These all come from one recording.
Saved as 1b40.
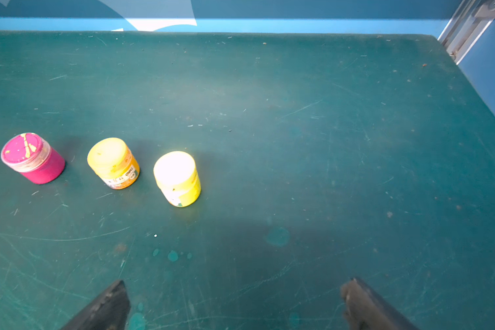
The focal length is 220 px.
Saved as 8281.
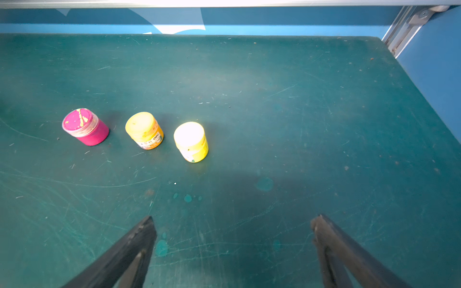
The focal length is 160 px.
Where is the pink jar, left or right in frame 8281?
Left
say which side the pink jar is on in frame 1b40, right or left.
Left
